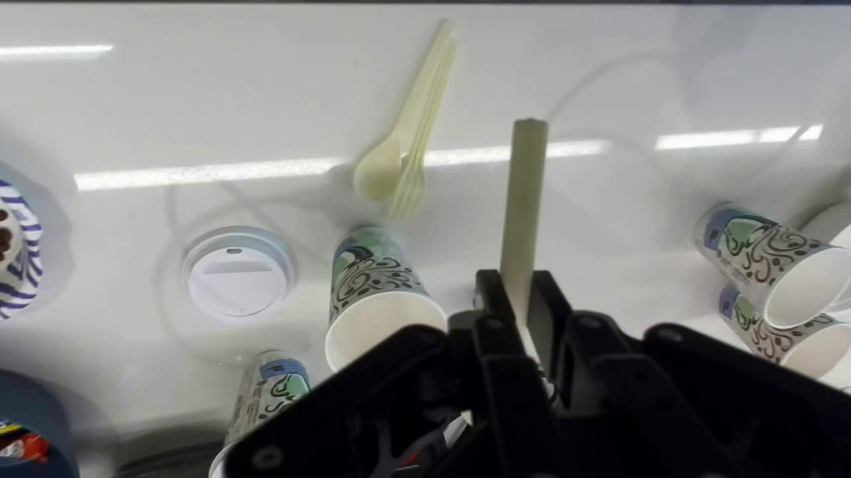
Input: How much is the width of the white lid seen at 237,264? In millimeters, please. Digits only.
Output: 84
Input: For this image, determine the depth of the fork seen at 406,198. In millimeters, please. Digits only.
Output: 409
